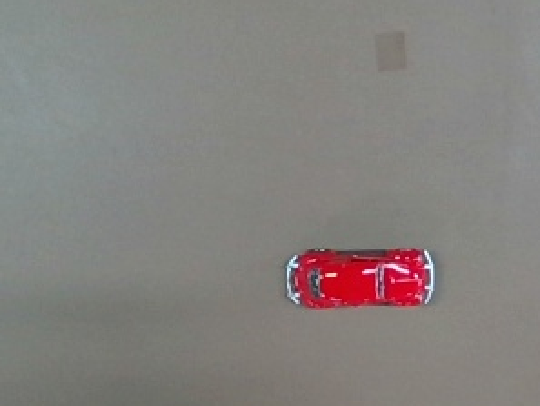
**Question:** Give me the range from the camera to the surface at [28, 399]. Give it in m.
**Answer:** 0.624 m.

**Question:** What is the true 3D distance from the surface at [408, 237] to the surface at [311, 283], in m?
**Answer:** 0.087 m.

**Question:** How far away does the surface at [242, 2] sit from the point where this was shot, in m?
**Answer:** 0.582 m.

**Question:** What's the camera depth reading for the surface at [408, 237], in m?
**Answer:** 0.570 m.

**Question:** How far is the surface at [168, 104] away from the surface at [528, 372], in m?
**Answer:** 0.369 m.

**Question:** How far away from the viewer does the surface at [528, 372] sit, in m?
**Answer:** 0.557 m.

